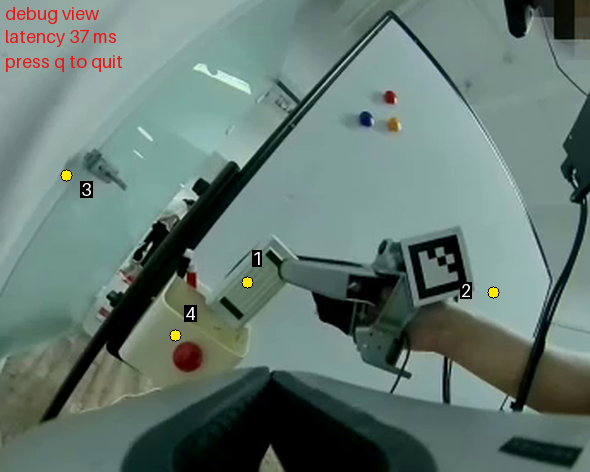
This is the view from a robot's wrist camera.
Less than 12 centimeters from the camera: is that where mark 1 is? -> No
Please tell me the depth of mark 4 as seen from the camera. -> 24.1 centimeters
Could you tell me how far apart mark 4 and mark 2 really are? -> 77.5 centimeters
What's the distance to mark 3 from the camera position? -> 66.6 centimeters
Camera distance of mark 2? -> 62.5 centimeters
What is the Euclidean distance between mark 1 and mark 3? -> 84.8 centimeters
